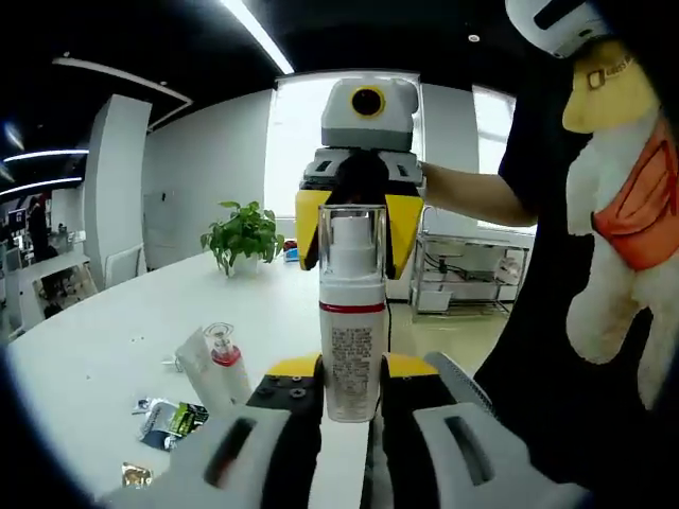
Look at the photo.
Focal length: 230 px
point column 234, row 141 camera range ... 2.3 metres
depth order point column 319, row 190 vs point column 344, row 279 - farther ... point column 319, row 190
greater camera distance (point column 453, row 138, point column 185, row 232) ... point column 185, row 232
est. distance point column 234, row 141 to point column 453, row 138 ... 2.6 metres
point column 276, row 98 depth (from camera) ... 2.2 metres
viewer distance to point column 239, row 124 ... 2.3 metres
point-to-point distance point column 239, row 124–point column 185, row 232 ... 1.7 metres
